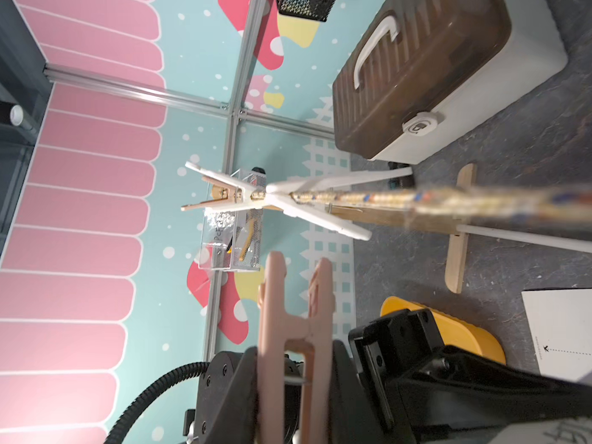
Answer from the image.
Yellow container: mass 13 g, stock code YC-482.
1. does the point at column 295, row 333 sit further than 6 inches away from the lens
Yes or no?
No
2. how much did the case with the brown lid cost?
Can't tell from the photo.
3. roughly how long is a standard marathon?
About 42.2 km.
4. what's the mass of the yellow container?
The yellow container's mass is 13 g.
5. The spot at pixel column 46, row 364 vs the spot at pixel column 582, row 239: is the first one farther from the camera? Yes or no?
Yes
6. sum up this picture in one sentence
A robot gripper is reaching toward peg-like clips on a stretched cord, above a dark worktop and in front of a colorful backdrop.
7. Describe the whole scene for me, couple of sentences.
A gripper with pinkish fingers and a black body points at a patterned cord with white and tan clips on it. On the dark surface are a brown-lidded case with a white handle, a yellow container, and a sheet of white paper. Behind them is a pastel backdrop with pink panels and a light blue area.
